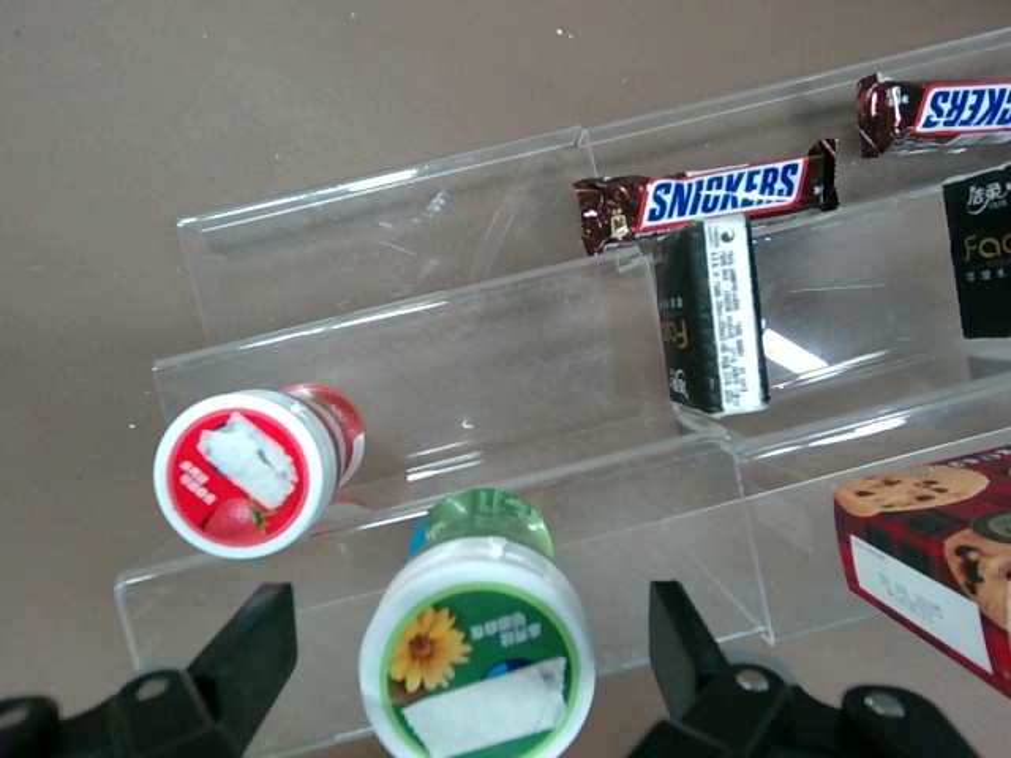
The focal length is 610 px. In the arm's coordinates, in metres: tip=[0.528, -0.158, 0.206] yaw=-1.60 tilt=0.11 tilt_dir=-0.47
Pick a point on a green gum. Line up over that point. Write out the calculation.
Green gum: pixel (479, 649)
Spot straight below the gripper: (474, 588)
Offset right in the image ≈ 0.001 m
Offset up in the image ≈ -0.008 m
Image right, in the arm's axes = (cos(yaw), sin(yaw)) = (cos(-1.60), sin(-1.60)) = (-0.029, -1.000)
Image up, in the arm's axes = (-sin(yaw), cos(yaw)) = (1.000, -0.029)
Move = offset right × image right + offset up × image up = 0.001 × (-0.029, -1.000) + (-0.008) × (1.000, -0.029) = (-0.008, -0.001) m
New position = tip + move = (0.528, -0.158) + (-0.008, -0.001) = (0.520, -0.159) m
Length of the move = √((-0.008)² + (-0.001)²) = 0.008 m
Lined up already (within 0.02 m)? 0.008 < 0.02, so yes
